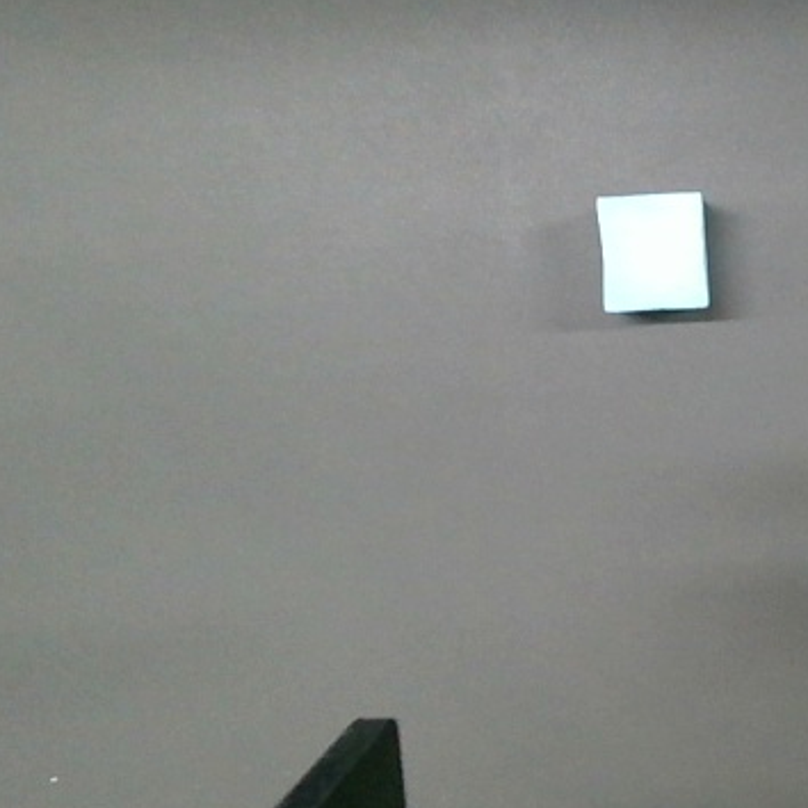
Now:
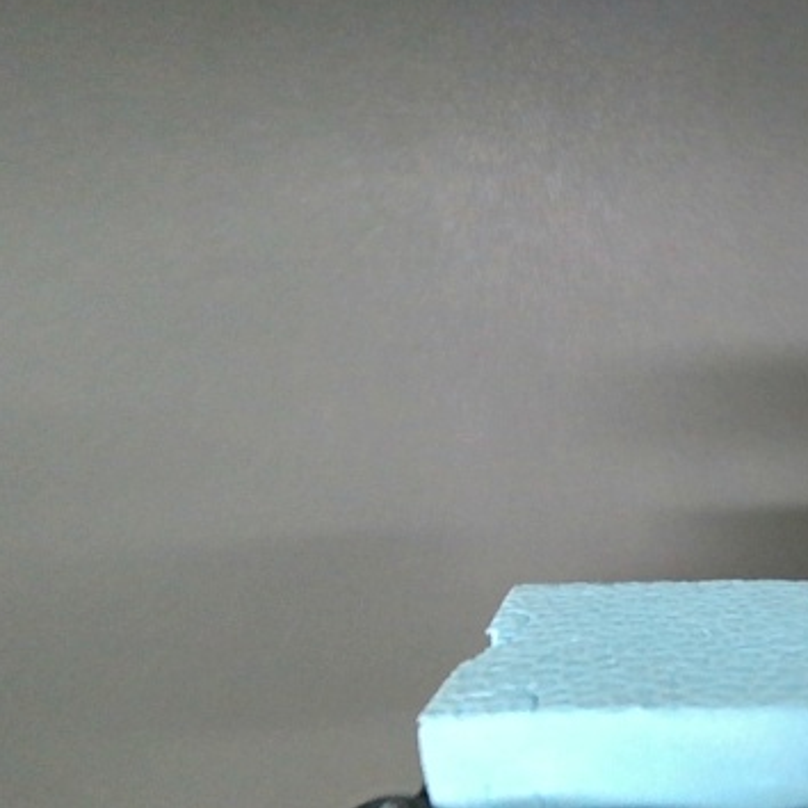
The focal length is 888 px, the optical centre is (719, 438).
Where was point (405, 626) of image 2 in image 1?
[485, 313]
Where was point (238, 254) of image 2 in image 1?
[392, 95]
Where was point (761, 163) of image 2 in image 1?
[681, 38]
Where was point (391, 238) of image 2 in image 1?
[478, 84]
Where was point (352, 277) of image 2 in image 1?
[456, 106]
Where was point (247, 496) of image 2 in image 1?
[395, 236]
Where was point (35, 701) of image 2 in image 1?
[268, 366]
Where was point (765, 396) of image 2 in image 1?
[687, 170]
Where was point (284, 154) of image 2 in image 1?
[419, 37]
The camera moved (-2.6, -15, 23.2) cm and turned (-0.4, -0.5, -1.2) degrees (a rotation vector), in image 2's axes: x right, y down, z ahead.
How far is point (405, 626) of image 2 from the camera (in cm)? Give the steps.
In image 1: (485, 313)
Lens distortion: small
With the camera's turn undone = (485, 313) rotated by (0.4, 0.5, 1.2) degrees = (496, 302)
Disparity in y = 302 - 626 = -324 px
Pixels from centre = 302 - 438 = -136 px
Depth = (focal length * move down - pixels from centre * move ahead) / disparity = (888 * (-15) - (-136) * 23.2) / (-324) = (-13320 - (-3155.2)) / (-324) = -10164.8 / (-324) = 31.4 cm
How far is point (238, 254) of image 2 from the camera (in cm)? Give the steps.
In image 1: (392, 95)
Lens distortion: small
With the camera's turn undone = (392, 95) rotated by (0.4, 0.5, 1.2) degrees = (407, 82)
Disparity in y = 82 - 254 = -172 px
Pixels from centre = 82 - 438 = -356 px
Depth = (focal length * move down - pixels from centre * move ahead) / disparity = (888 * (-15) - (-356) * 23.2) / (-172) = (-13320 - (-8259.2)) / (-172) = -5060.8 / (-172) = 29.4 cm
